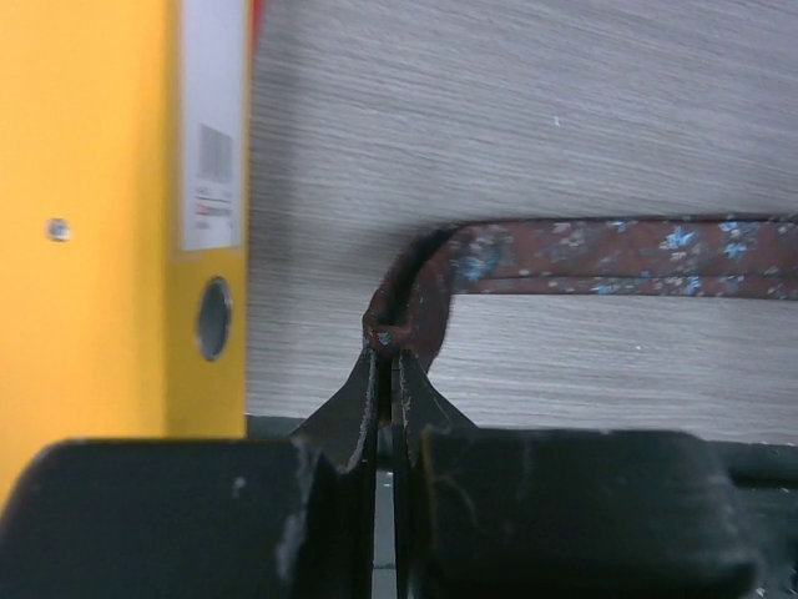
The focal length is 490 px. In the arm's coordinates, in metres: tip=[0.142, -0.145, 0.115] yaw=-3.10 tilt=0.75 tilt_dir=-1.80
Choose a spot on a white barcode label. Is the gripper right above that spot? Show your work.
White barcode label: at (215, 56)
Going straight down, the gripper lands at: (341, 306)
Offset right in the picture ≈ -0.048 m
Offset up in the picture ≈ 0.094 m
Picture right, in the arm's axes = (cos(yaw), sin(yaw)) = (cos(-3.10), sin(-3.10)) = (-0.999, -0.042)
Picture up, in the arm's axes = (-sin(yaw), cos(yaw)) = (0.042, -0.999)
Move = offset right * picture right + offset up * picture up = -0.048 * (-0.999, -0.042) + 0.094 * (0.042, -0.999) = (0.052, -0.092) m
Target = tip + move = (0.142, -0.145) + (0.052, -0.092) = (0.194, -0.237) m
Distance to move = sqrt(0.052^2 + (-0.092)^2) = 0.106 m
Lined up (within 0.02 m)? 0.106 >= 0.02, so no
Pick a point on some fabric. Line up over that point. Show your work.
Fabric: at (732, 255)
Going straight down, the gripper lands at: (341, 306)
Offset right in the picture ≈ 0.228 m
Offset up in the picture ≈ 0.024 m
Picture right, in the arm's axes = (cos(yaw), sin(yaw)) = (cos(-3.10), sin(-3.10)) = (-0.999, -0.042)
Picture up, in the arm's axes = (-sin(yaw), cos(yaw)) = (0.042, -0.999)
Move = offset right * picture right + offset up * picture up = 0.228 * (-0.999, -0.042) + 0.024 * (0.042, -0.999) = (-0.227, -0.034) m
Target = tip + move = (0.142, -0.145) + (-0.227, -0.034) = (-0.085, -0.179) m
Distance to move = sqrt((-0.227)^2 + (-0.034)^2) = 0.230 m
Lined up already (within 0.02 m)? 0.230 >= 0.02, so no
